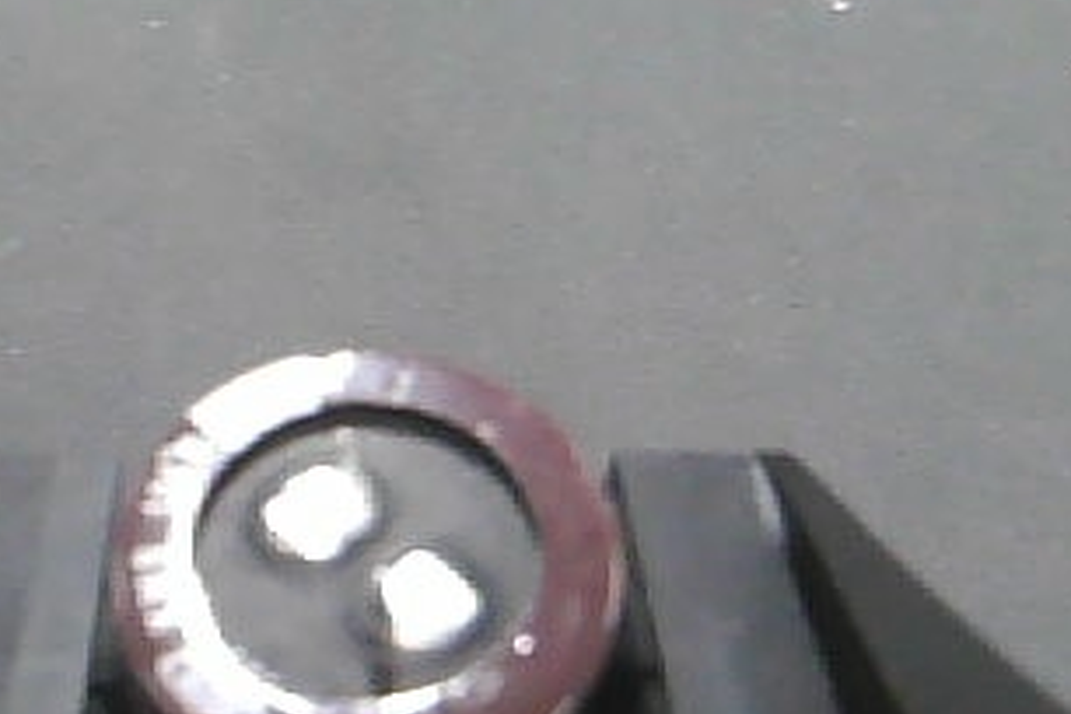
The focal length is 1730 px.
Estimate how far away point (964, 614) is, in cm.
48.3
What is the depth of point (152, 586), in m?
0.094
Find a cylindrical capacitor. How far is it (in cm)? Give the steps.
Location: (369, 554)
Edge pixels: (131, 680), (596, 680)
Span in the image = 596 − 131 = 465 px
Physical span ≈ 2.4 cm
Depth = focal length × physical span / span in the image = 1730 × 2.4 / 465 = 8.9 cm
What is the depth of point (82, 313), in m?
0.551
